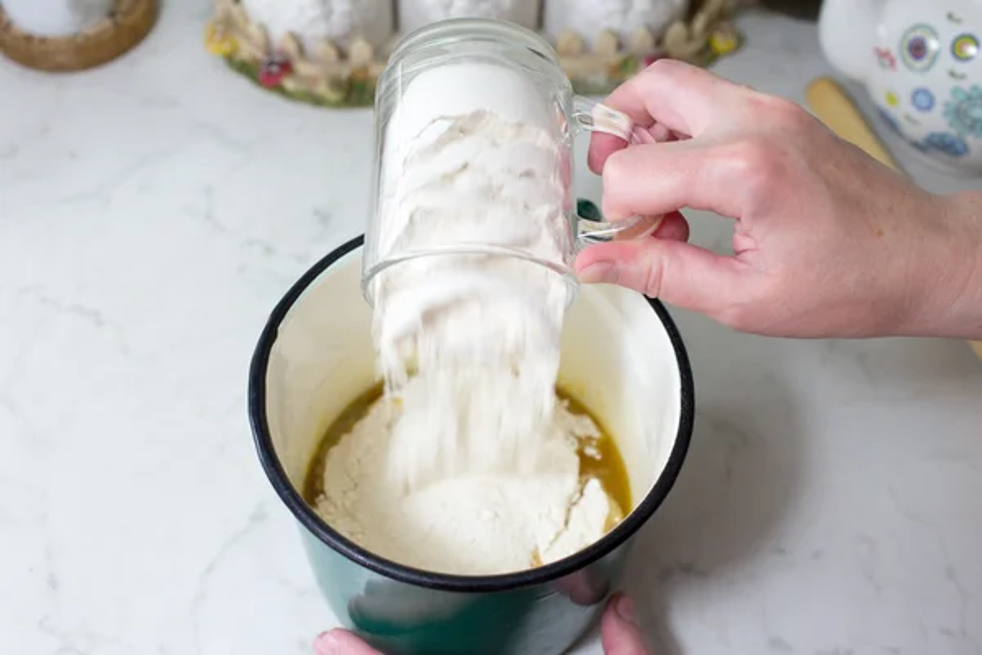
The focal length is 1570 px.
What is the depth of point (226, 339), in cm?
82.7
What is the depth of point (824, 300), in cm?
63.9
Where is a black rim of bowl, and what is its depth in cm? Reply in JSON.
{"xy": [442, 577], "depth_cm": 60.6}
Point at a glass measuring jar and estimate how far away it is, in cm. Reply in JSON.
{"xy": [483, 151], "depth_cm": 60.7}
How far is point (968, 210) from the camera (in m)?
0.677
